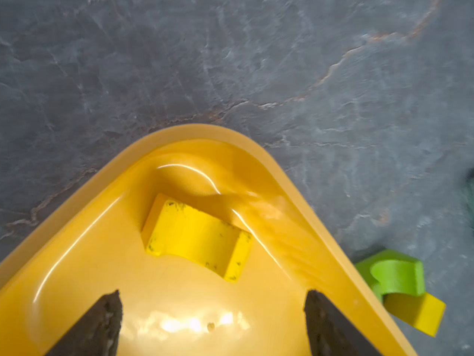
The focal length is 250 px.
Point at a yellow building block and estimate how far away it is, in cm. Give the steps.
Position in the image: (420, 311)
Edge pixels: (406, 322), (421, 295)
Size in pixels = sqrt((421 - 406)**2 + (322 - 295)**2) = 31 px
Physical size ~ 2.5 cm
Distance from the camera = focal length * physical size / size in pixels = 250 * 2.5 / 31 = 20.2 cm
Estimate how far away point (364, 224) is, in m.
0.222
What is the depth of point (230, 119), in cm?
17.7
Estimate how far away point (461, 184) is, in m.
0.263
